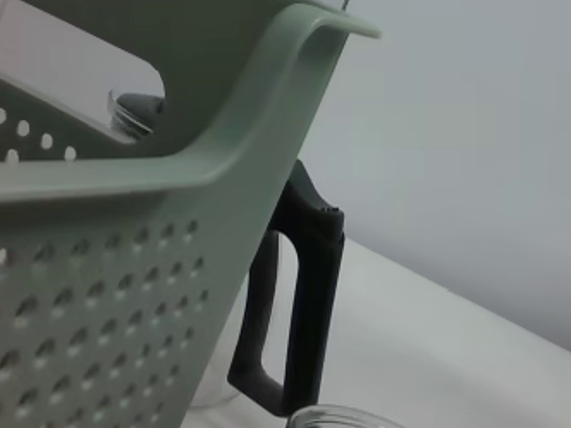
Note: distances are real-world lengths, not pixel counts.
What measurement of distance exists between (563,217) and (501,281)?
0.237 feet

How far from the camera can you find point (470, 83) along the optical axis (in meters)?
0.832

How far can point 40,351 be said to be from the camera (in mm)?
199

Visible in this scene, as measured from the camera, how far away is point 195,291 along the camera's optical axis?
24.9 cm

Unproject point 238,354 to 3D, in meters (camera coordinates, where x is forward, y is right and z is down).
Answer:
(0.464, -0.021, 0.062)

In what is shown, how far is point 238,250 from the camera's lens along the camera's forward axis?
260 mm

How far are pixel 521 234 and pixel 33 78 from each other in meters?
0.420

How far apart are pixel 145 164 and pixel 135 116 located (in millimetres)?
255

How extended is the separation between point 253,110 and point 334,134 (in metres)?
0.672

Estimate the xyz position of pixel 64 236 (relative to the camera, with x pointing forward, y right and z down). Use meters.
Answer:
(0.186, -0.039, 0.004)

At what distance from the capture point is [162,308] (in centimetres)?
23.8

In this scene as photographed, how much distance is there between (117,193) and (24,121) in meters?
0.176

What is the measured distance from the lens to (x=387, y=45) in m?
0.856

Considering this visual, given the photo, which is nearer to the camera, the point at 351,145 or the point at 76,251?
the point at 76,251

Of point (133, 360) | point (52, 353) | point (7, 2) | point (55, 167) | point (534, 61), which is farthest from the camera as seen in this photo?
point (534, 61)

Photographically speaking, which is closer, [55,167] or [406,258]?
[55,167]

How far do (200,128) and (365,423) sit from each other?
0.544 ft

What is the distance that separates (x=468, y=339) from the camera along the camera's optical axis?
732 millimetres

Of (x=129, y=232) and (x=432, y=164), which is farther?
(x=432, y=164)

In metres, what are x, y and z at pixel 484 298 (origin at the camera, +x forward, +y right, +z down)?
(0.847, 0.161, 0.068)

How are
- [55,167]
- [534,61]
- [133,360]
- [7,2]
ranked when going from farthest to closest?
[534,61] > [7,2] > [133,360] > [55,167]

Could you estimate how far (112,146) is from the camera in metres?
0.331

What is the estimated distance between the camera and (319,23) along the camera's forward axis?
0.719 feet
